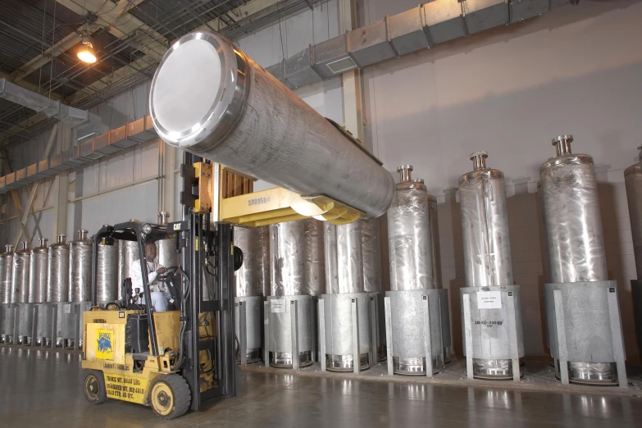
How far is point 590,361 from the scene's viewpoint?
219 inches

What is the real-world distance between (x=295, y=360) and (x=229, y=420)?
275 centimetres

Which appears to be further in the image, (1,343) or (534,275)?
(1,343)

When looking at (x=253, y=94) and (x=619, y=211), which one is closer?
(x=253, y=94)

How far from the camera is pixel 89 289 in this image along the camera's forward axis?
12219mm

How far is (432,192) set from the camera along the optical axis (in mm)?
8812

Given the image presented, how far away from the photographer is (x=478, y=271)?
6410 mm

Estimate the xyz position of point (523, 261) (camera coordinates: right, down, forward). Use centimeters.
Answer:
(371, 88, 779)

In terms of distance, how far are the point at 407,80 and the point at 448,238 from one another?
3.58 m

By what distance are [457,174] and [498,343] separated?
3694mm

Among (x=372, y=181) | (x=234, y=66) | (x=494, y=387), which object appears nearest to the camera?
(x=234, y=66)

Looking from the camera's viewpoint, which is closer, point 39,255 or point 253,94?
point 253,94

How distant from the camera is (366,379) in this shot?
6641 millimetres

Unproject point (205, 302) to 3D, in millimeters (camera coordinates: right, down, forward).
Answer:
(-1491, 1147, 5477)

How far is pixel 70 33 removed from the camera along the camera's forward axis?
480 inches

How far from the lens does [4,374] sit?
8.36m

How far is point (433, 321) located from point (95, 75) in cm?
1403

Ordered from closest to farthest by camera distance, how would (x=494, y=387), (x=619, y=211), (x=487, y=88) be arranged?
1. (x=494, y=387)
2. (x=619, y=211)
3. (x=487, y=88)

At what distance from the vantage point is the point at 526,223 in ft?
25.7

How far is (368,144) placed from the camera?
31.7ft

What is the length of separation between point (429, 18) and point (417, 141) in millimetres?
2454

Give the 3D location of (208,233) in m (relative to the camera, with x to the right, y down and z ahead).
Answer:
(-1.51, 0.26, 5.70)

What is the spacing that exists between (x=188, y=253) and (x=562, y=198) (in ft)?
16.9
